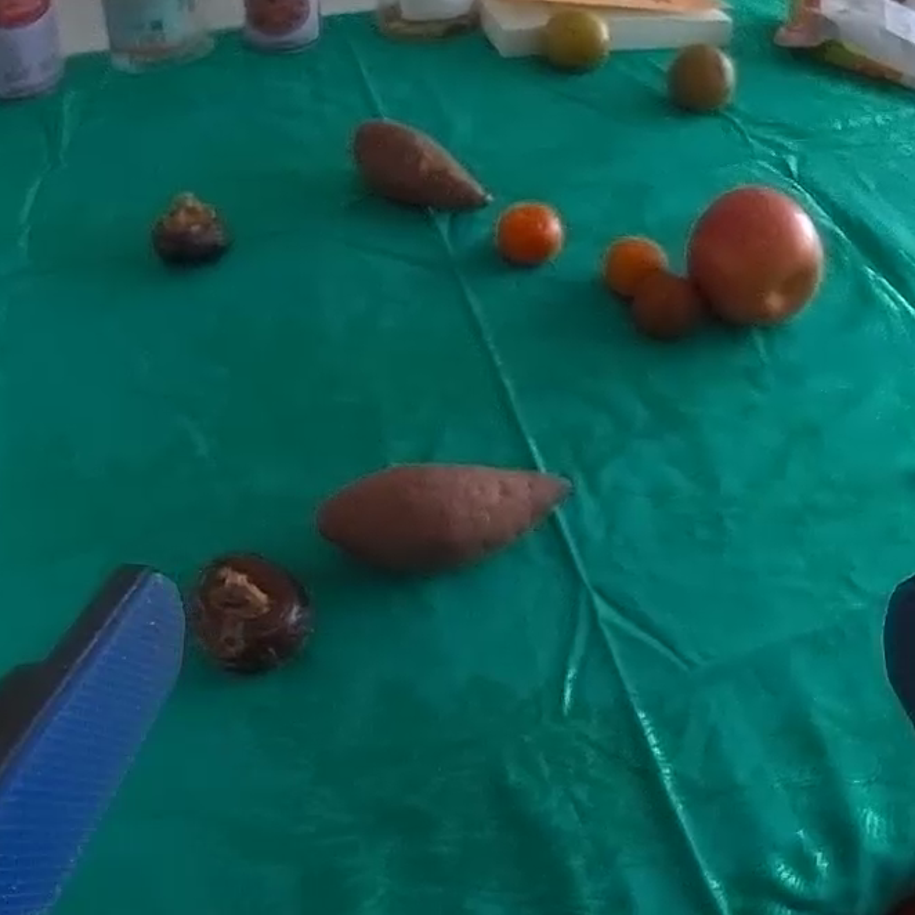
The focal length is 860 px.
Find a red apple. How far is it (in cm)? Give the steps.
Pixel: (758, 249)
Opposite edges: (717, 198), (795, 314)
Span in pixels = √((795 − 717)² + (314 − 198)²) = 140 px
Physical span ≈ 6.7 cm
Depth = focal length × physical span / span in pixels = 860 × 6.7 / 140 = 41.2 cm
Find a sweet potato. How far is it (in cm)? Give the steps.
Pixel: (404, 517)
Opposite edges: (317, 519), (542, 519)
Span in pixels = 542 − 317 = 225 px
Physical span ≈ 7.9 cm
Depth = focal length × physical span / span in pixels = 860 × 7.9 / 225 = 30.2 cm
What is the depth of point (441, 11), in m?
0.64
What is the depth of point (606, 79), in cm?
62.1
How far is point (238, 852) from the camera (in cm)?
21.5
